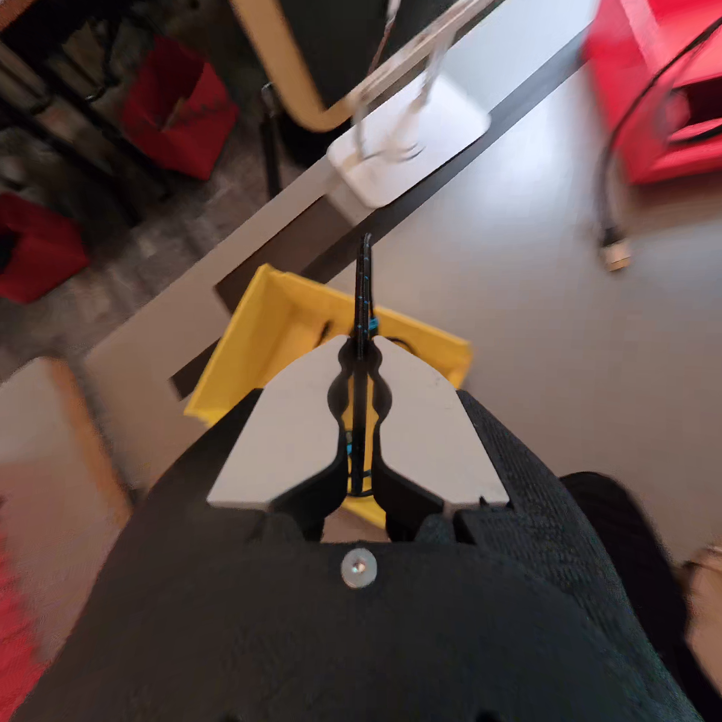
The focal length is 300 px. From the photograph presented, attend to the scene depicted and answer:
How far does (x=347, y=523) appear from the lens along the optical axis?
416mm

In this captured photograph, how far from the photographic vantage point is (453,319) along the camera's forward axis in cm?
44.1

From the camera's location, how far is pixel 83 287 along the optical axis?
5.083 ft

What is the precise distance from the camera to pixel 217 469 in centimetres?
7.0

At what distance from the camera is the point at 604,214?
42.3 centimetres

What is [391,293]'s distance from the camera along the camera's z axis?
1.531ft

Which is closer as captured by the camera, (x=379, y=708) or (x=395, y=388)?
(x=379, y=708)

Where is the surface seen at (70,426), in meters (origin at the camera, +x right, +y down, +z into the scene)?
(-0.442, 0.100, 0.460)

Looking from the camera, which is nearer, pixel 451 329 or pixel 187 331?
pixel 451 329

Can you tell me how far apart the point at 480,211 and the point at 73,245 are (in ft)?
6.378

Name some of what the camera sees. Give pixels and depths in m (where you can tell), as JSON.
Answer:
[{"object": "red bin", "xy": [664, 78], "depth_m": 0.335}, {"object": "loose cable plug", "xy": [613, 250]}, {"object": "yellow bin", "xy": [273, 324], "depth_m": 0.461}, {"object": "black braided HDMI cable", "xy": [363, 273]}]

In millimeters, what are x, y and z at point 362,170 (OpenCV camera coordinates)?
(2, -323, 512)

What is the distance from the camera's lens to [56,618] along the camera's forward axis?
0.403 m

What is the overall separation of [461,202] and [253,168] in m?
1.396

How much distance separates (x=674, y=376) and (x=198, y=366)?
26.50 inches

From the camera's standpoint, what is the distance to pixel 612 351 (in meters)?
0.393

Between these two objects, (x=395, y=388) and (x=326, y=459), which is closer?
(x=326, y=459)

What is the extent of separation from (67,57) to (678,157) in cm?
277.2
